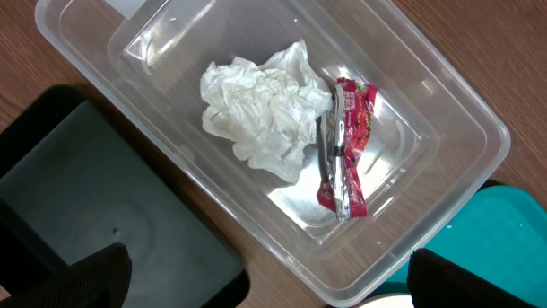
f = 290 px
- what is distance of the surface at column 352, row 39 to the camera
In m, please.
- Approximately 0.298 m.
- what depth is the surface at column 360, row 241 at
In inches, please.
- Approximately 12.7 in.
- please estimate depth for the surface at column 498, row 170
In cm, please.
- Approximately 32.2 cm.
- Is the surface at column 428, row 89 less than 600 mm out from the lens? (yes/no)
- Yes.
